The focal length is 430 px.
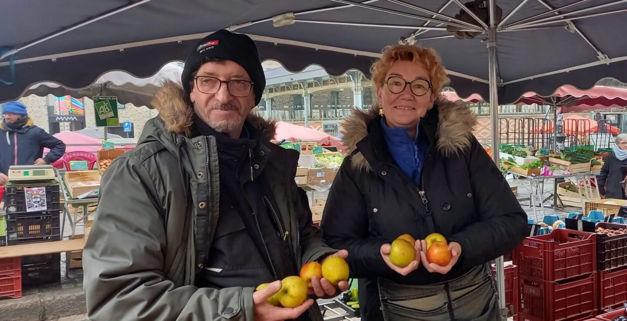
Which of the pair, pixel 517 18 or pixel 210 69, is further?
pixel 517 18

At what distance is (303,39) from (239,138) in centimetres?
191

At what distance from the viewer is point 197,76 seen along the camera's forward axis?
1737 millimetres

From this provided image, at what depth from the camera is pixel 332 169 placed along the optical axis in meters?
7.73

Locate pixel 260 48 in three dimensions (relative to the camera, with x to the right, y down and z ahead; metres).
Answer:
(-0.42, -0.87, 3.39)

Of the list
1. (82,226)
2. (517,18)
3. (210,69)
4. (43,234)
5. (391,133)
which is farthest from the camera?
(82,226)

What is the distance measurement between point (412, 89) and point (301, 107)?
1533 inches

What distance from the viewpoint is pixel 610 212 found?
554 centimetres

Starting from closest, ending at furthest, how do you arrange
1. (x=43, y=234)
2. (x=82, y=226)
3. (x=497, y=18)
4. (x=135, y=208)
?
1. (x=135, y=208)
2. (x=497, y=18)
3. (x=43, y=234)
4. (x=82, y=226)

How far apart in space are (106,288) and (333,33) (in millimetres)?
2683

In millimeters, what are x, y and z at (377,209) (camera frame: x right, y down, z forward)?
(313, 242, 2135)

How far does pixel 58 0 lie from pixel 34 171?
3.98 m

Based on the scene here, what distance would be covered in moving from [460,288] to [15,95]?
315 centimetres

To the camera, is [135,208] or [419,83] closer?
[135,208]

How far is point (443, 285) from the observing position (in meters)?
2.05

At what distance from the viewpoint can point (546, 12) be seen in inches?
118

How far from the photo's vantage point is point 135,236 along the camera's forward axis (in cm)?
131

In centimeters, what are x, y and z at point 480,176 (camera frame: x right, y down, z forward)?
(82, 8, 215)

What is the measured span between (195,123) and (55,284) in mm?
5139

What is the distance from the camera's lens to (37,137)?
667 cm

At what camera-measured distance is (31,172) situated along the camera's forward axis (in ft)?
17.6

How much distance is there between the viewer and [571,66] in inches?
173

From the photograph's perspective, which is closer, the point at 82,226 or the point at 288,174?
the point at 288,174
